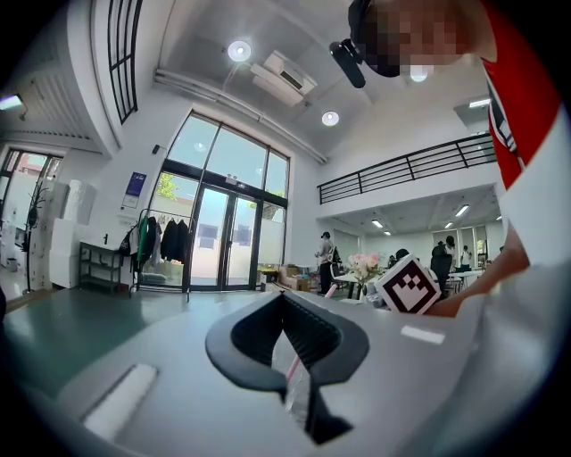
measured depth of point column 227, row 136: 320 cm
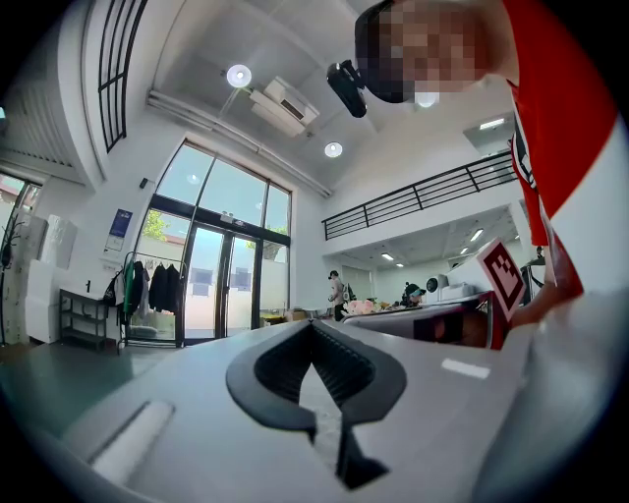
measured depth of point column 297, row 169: 407 cm
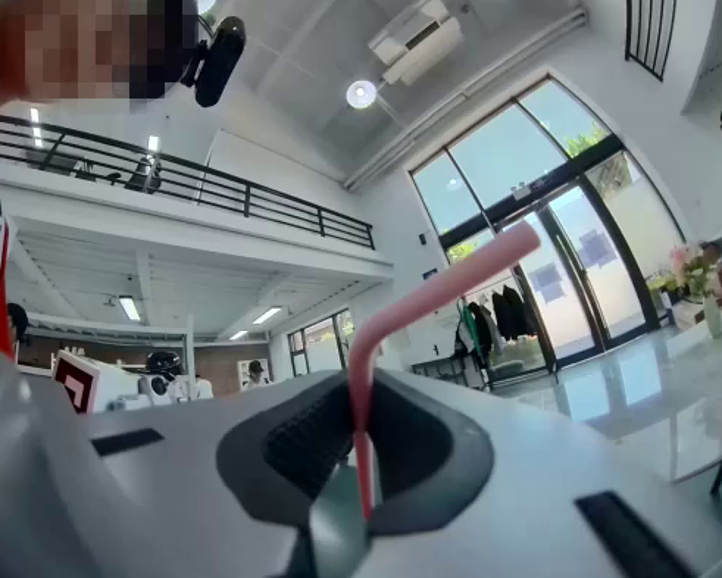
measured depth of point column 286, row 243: 282 cm
